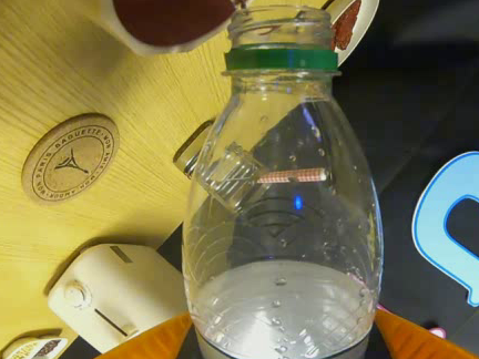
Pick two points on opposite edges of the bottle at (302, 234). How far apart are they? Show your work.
True size ≈ 5.7 cm
Edges: (183, 234), (380, 234)
Apparent size = 380 − 183 = 197 px
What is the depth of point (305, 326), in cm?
9.2
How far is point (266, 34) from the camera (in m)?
0.090
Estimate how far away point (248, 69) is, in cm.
9.1
